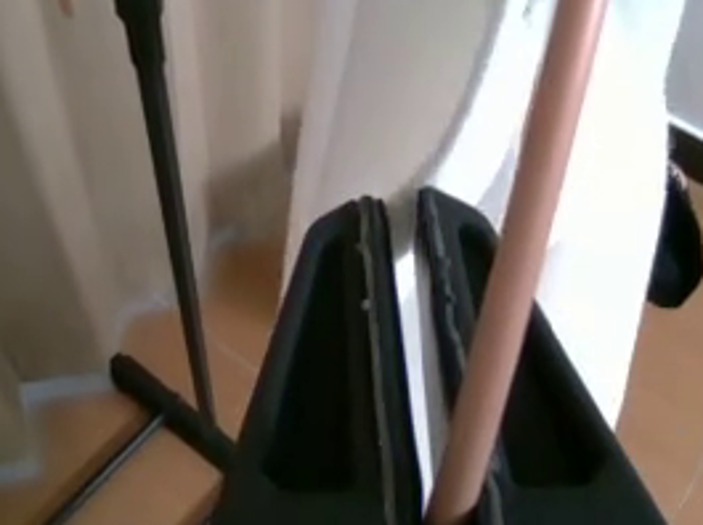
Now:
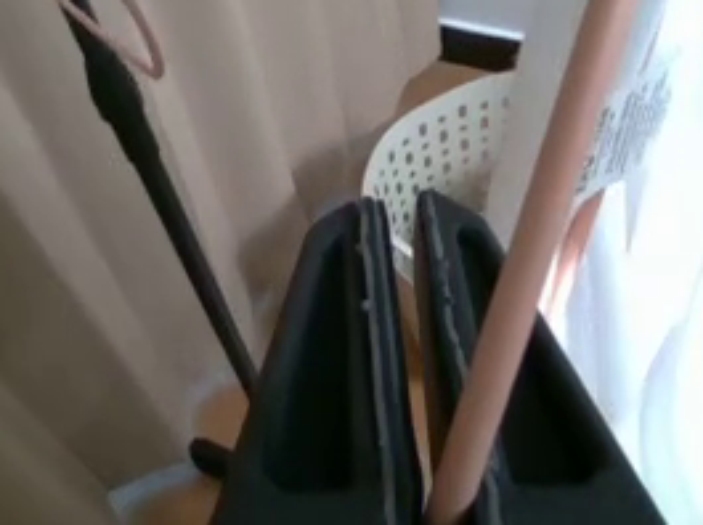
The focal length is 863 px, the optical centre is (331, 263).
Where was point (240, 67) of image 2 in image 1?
[262, 0]
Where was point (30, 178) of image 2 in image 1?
[24, 54]
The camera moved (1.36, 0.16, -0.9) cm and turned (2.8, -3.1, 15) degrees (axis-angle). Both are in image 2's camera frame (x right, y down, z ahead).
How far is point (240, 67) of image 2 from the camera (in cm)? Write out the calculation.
In image 1: (262, 0)
Lens distortion: small
With the camera's turn undone = (262, 0) rotated by (-2.8, 3.1, -15) degrees = (250, 66)
Parallax in x = 250 - 240 = 10 px
Pixels from centre = 250 - 331 = -81 px
Depth = (focal length * move right - pixels from centre * move ahead) / parallax = (863 * 1.36 - (-81) * (-0.9)) / 10 = (1173.68 - 72.9) / 10 = 1100.78 / 10 = 110.1 cm
